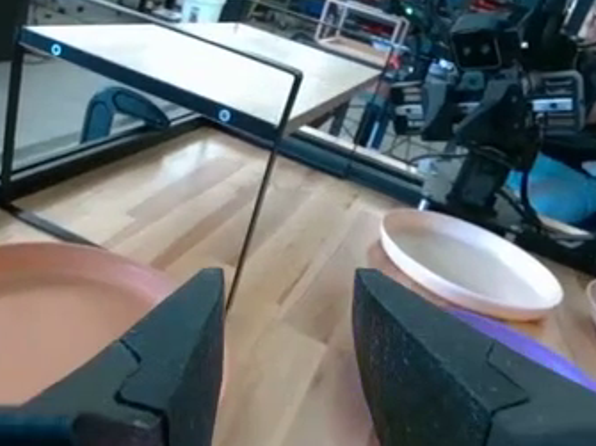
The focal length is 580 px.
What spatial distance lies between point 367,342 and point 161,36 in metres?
0.442

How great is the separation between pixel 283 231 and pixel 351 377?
0.203 m

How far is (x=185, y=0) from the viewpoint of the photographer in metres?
4.921

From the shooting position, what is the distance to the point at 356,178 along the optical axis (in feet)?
2.552

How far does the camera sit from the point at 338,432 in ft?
1.132

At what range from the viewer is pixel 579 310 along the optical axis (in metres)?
0.616

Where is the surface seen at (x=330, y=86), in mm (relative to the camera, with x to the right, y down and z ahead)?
(27, -121, 507)

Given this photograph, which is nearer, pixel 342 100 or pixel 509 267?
pixel 342 100

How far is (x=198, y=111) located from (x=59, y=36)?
0.400 feet

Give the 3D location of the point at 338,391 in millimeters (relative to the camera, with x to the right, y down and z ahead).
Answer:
(25, 108, 378)

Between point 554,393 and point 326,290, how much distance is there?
424mm

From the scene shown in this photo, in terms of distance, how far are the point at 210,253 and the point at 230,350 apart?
12.3cm

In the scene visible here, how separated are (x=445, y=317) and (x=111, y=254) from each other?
34.5cm

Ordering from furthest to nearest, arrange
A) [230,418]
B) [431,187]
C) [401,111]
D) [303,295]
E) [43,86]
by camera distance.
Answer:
[43,86] > [431,187] > [401,111] > [303,295] > [230,418]

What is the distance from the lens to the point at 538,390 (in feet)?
0.217

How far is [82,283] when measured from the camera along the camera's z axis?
1.267ft

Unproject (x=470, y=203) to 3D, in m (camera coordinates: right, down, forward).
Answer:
(0.216, -0.026, 0.750)

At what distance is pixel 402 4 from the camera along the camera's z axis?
1869mm

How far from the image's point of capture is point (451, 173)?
81.6cm

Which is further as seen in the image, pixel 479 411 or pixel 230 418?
pixel 230 418

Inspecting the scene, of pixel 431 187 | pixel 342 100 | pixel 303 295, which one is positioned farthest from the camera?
pixel 431 187

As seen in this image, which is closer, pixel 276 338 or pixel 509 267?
pixel 276 338

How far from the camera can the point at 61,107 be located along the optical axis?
321.6 centimetres
